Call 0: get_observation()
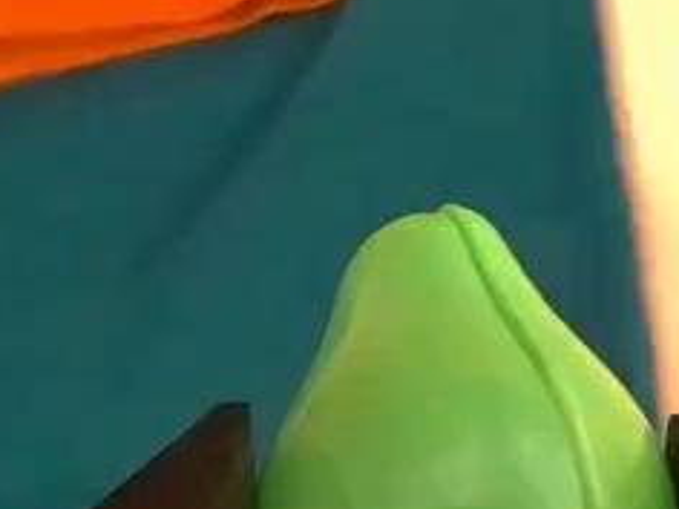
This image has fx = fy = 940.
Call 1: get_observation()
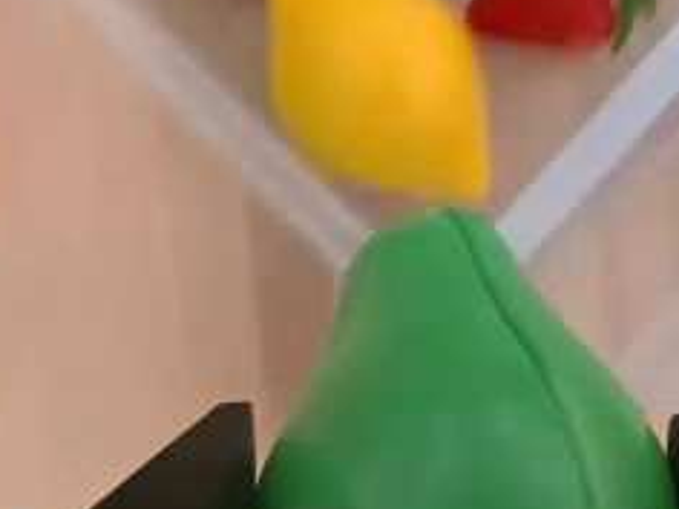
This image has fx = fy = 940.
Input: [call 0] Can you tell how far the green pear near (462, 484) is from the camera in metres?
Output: 0.092
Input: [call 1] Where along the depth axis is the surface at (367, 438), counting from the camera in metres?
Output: 0.098
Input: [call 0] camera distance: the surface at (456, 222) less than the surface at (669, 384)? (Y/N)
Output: Y.
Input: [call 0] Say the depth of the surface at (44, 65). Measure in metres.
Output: 0.180
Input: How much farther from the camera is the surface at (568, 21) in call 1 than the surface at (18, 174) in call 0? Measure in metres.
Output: 0.028
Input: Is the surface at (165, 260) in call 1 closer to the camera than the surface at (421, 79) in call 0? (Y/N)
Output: N.
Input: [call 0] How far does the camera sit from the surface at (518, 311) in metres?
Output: 0.104
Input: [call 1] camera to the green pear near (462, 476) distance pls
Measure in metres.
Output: 0.094
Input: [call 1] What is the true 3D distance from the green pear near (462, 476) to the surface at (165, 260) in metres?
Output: 0.151
